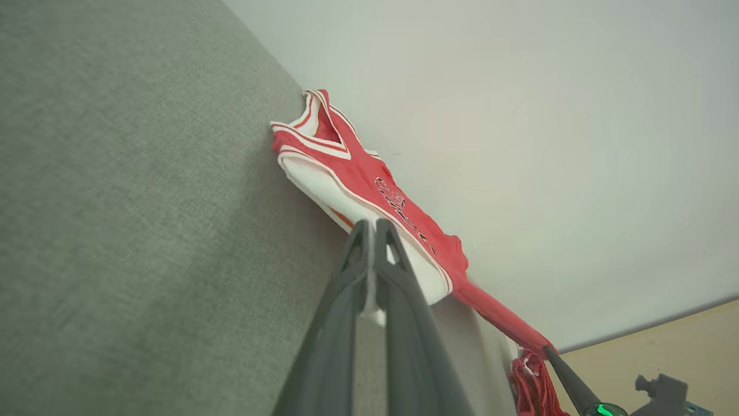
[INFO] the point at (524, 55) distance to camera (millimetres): 482
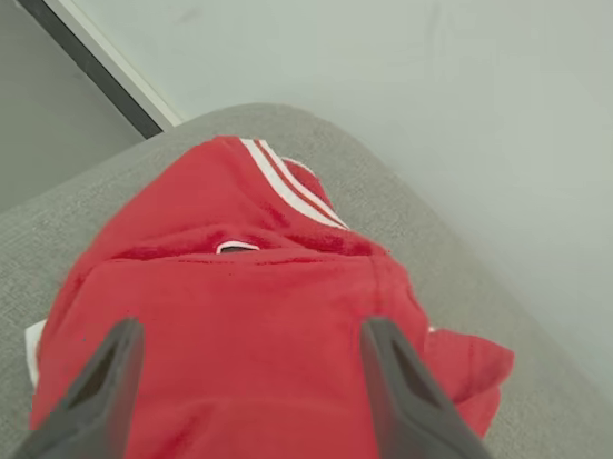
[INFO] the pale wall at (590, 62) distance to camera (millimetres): 409
